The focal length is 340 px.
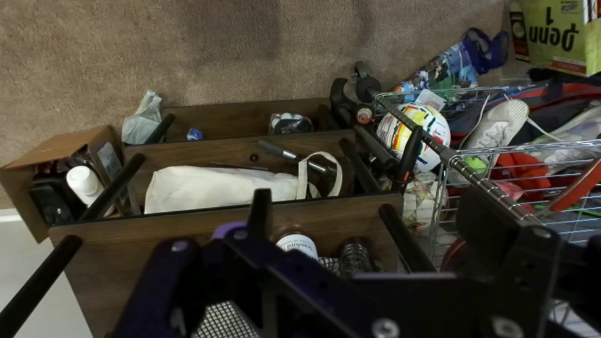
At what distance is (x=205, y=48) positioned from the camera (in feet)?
3.38

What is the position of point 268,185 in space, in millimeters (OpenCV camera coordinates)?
(-80, 36, 802)

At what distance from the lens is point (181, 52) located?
102.7cm

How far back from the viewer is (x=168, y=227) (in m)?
0.57

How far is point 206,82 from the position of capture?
1.08 m

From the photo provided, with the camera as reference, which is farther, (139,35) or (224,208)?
(139,35)

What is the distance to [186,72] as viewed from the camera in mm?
1058

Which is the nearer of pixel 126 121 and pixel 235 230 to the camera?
pixel 235 230

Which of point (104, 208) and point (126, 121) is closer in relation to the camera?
point (104, 208)

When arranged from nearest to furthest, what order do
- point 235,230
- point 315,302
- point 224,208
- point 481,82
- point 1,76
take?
point 315,302, point 235,230, point 224,208, point 1,76, point 481,82

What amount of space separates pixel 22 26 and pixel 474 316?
1.25 m

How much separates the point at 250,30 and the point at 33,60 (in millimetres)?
621

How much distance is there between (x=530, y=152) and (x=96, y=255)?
100.6cm

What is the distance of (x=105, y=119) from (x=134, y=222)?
0.69 metres

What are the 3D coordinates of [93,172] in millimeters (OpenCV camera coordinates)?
(-590, 6, 968)

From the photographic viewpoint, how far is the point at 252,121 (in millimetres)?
1135

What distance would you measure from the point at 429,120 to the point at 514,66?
58.2 cm

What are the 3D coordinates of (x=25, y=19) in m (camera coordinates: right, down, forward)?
(-0.752, -0.407, 0.933)

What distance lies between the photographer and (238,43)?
1.04m

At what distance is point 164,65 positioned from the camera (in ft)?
3.41

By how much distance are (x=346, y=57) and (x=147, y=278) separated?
1100mm

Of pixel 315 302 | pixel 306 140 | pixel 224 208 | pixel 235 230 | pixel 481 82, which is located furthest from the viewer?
pixel 481 82

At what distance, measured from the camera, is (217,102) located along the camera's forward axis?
3.659 ft
